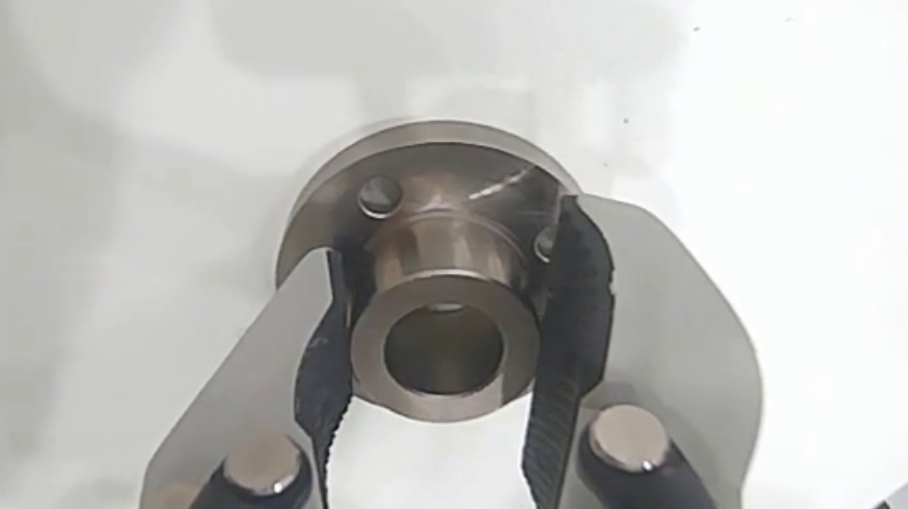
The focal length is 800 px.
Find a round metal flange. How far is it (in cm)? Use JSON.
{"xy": [437, 217], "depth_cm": 12.2}
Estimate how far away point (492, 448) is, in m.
0.161
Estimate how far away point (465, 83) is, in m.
0.118
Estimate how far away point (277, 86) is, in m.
0.118
